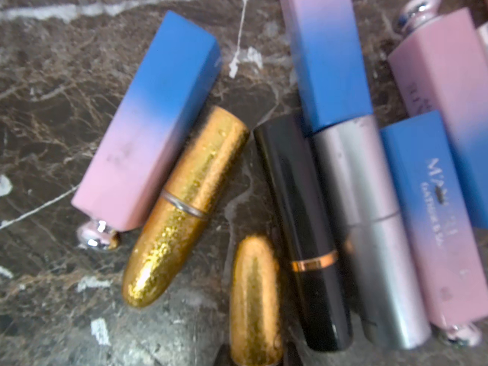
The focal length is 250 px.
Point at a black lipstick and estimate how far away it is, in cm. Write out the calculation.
Location: (301, 233)
Edges: (284, 239), (330, 228)
Span in the image = sqrt((330 - 284)**2 + (239 - 228)**2) = 47 px
Physical span ~ 1.7 cm
Distance = focal length * physical span / span in the image = 250 * 1.7 / 47 = 9.0 cm
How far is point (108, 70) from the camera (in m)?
0.102
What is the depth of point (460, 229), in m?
0.086
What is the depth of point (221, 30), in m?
0.103
